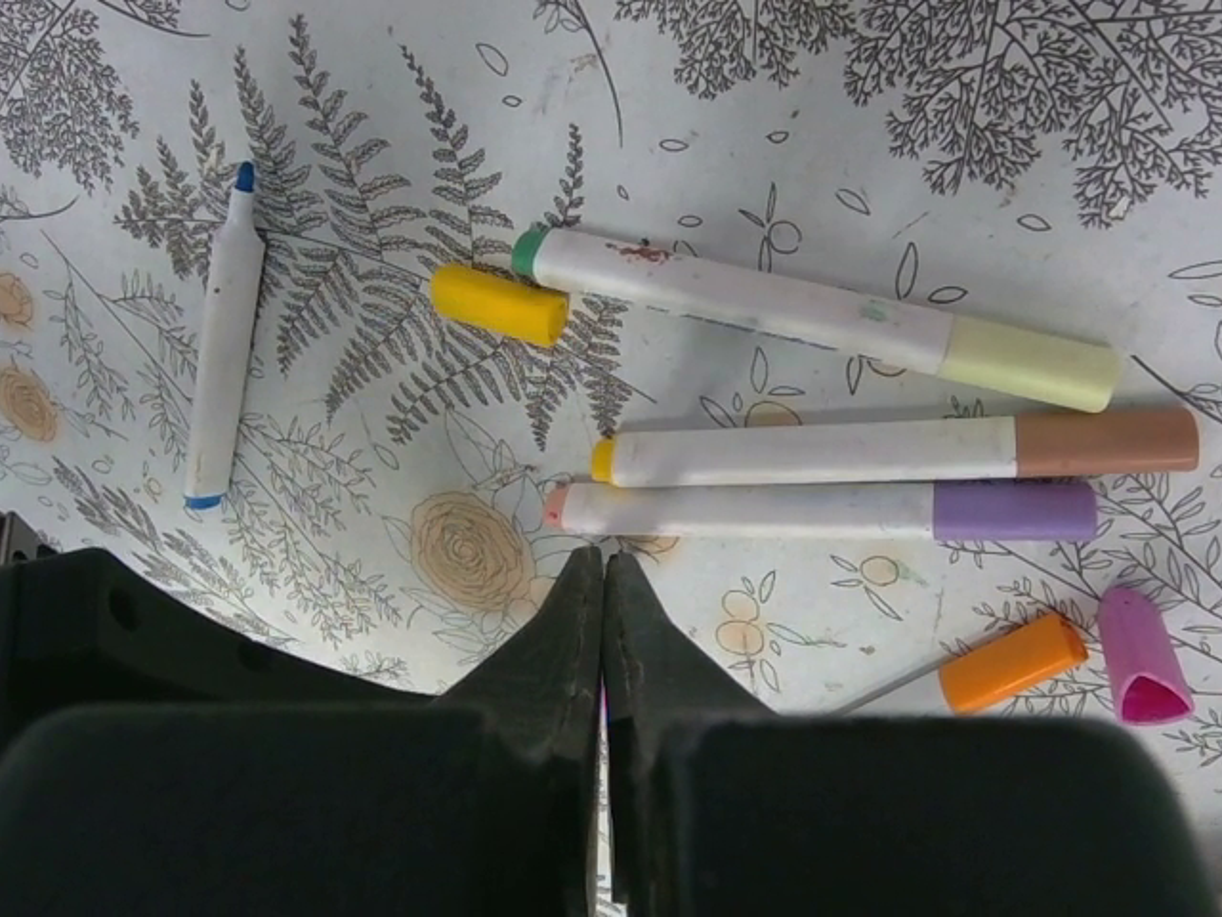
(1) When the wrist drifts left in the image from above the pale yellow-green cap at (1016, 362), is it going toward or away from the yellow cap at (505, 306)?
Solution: Toward
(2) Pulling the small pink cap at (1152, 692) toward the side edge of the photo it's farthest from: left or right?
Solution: Left
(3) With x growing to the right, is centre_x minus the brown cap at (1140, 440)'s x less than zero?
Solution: Yes
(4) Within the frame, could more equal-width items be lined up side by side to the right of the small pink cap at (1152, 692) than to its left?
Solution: No
